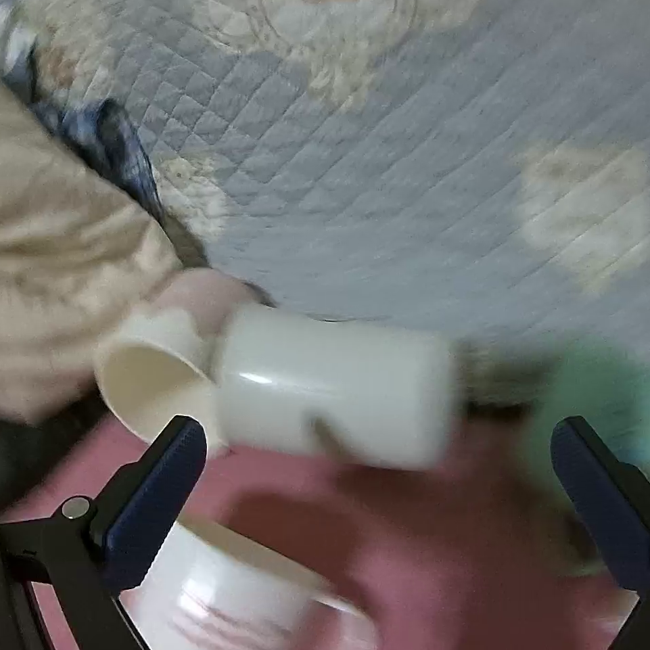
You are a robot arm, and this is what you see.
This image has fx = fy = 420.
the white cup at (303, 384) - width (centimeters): 6.3
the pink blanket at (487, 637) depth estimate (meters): 0.154
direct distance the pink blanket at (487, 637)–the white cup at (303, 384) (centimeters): 16.2
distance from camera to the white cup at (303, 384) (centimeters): 17.5
